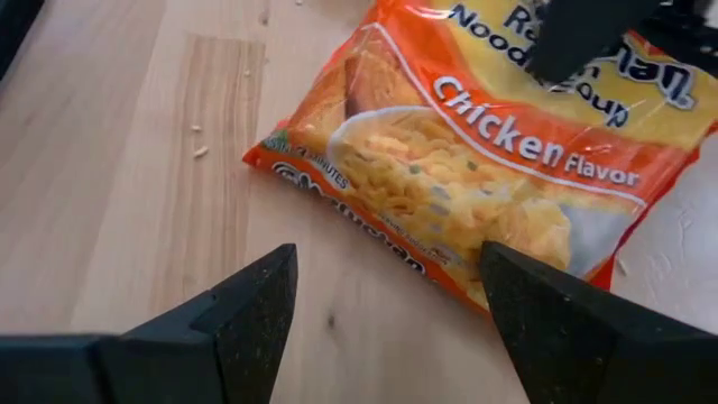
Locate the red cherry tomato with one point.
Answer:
no red cherry tomato visible
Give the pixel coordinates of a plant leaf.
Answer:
not in frame
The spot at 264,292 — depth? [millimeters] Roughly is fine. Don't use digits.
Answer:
seventy-seven millimetres
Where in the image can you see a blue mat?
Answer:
no blue mat visible
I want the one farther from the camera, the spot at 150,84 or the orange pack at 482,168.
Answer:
the spot at 150,84
